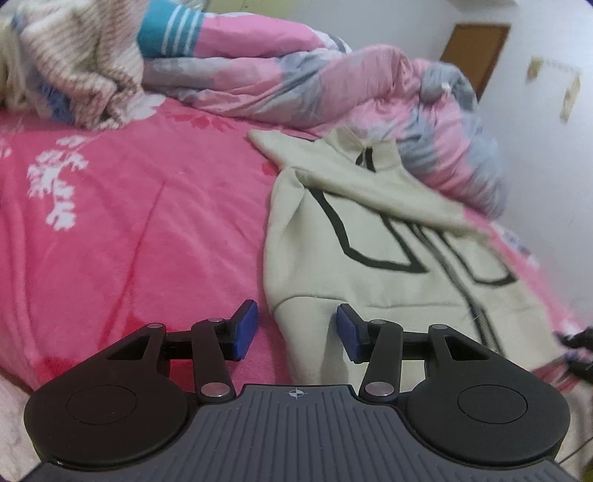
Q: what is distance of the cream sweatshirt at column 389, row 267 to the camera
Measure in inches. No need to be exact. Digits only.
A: 10
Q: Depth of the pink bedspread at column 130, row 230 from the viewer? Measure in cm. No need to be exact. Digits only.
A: 17
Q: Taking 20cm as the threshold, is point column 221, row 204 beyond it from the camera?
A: Yes.
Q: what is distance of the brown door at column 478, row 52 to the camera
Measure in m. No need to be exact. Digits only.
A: 1.65
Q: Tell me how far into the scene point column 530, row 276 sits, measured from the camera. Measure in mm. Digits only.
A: 510
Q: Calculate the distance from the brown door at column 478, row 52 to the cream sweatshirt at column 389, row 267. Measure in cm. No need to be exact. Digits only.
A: 274
